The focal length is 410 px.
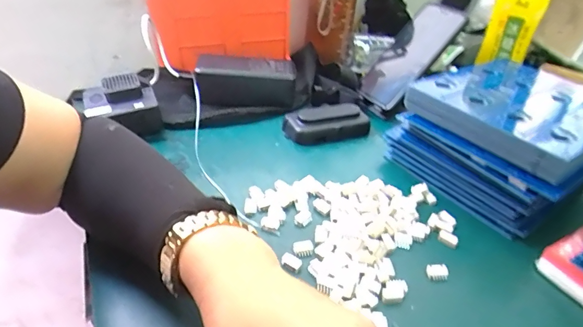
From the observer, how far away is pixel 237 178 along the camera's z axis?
16.85 inches

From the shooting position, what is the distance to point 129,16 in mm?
564

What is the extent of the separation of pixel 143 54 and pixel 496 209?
0.482m

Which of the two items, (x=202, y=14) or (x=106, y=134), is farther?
(x=202, y=14)

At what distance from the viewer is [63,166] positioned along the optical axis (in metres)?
0.305

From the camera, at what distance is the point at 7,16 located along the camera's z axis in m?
0.561

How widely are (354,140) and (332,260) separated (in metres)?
0.219

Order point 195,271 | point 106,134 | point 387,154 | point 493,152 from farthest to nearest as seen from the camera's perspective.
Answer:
1. point 387,154
2. point 493,152
3. point 106,134
4. point 195,271

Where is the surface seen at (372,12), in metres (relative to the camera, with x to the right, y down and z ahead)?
(0.142, -0.265, 0.725)

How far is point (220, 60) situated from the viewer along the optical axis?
55.1cm

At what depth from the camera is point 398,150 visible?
47.2cm

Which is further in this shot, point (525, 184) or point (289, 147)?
point (289, 147)

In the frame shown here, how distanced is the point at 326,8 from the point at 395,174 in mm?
288

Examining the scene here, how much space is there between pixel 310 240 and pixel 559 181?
0.212 metres

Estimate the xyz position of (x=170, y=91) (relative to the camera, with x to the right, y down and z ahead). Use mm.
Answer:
(-163, -97, 556)

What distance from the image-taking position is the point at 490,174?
37.5 cm

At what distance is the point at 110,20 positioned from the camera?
0.567 meters

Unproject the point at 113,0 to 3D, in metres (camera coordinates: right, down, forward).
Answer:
(-0.241, -0.221, 0.560)

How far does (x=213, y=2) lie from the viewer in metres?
0.581

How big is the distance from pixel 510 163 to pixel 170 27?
1.509ft

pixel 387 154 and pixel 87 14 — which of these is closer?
pixel 387 154

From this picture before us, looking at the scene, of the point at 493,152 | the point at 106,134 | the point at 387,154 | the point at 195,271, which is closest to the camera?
the point at 195,271

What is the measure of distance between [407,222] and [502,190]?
8.8 cm
